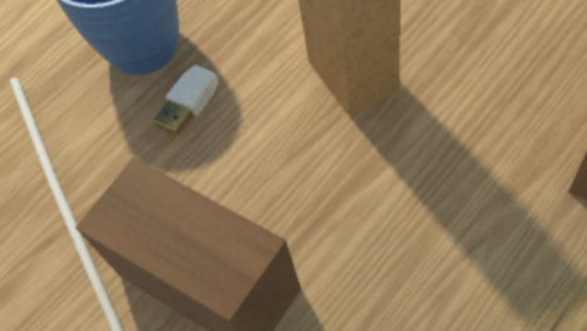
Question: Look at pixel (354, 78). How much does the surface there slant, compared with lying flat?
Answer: approximately 90 deg

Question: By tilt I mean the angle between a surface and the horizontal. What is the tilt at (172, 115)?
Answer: approximately 1 deg

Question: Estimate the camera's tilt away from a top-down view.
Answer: approximately 32 deg

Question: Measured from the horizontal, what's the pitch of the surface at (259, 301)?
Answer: approximately 90 deg

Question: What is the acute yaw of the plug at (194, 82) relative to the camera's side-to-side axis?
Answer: approximately 59 deg

